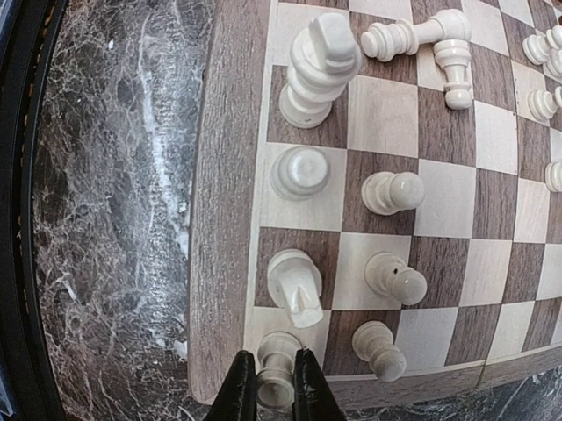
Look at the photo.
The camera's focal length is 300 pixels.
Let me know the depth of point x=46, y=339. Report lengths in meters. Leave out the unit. 0.133
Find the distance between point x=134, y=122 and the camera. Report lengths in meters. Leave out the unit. 0.129
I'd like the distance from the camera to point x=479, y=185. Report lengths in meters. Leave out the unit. 0.108
